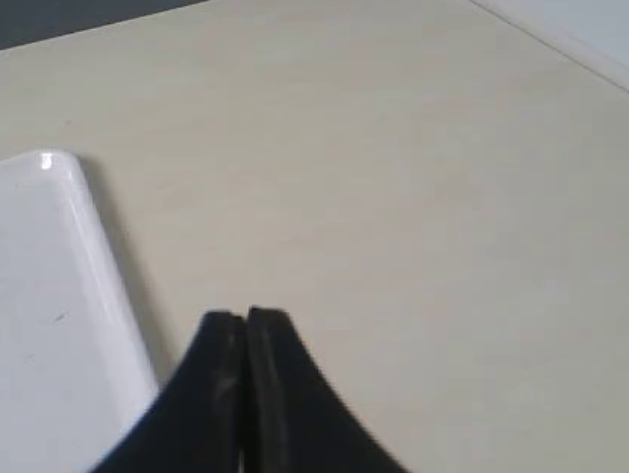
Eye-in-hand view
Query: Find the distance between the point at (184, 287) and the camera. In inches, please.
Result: roughly 15.1in
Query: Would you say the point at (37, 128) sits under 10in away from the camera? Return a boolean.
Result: false
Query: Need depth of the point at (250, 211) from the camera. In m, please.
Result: roughly 0.427m
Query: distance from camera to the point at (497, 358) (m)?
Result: roughly 0.339m
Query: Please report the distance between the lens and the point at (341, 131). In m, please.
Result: roughly 0.484m
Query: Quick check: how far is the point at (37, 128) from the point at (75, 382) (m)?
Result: roughly 0.246m
